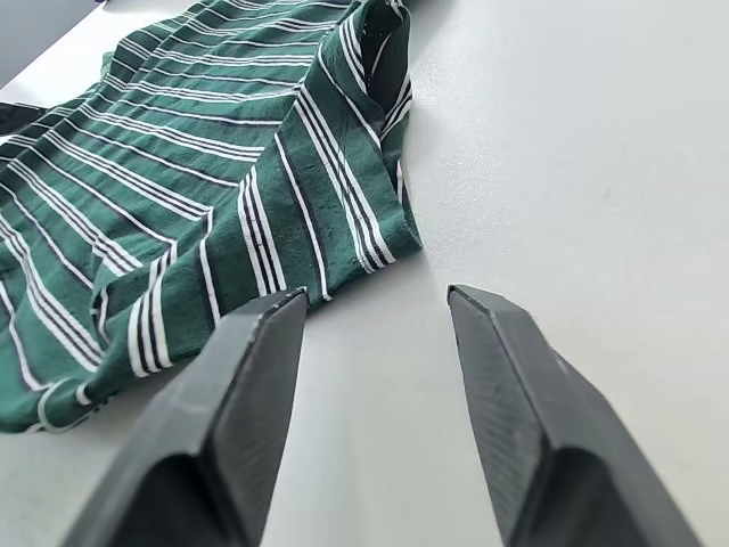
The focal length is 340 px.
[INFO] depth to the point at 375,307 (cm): 13.1
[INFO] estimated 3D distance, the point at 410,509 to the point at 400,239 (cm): 8.8
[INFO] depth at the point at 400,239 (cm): 13.2
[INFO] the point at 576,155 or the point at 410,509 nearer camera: point at 410,509
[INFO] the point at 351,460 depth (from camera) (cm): 10.8
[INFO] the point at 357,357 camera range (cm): 12.3
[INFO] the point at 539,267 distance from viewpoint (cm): 11.7
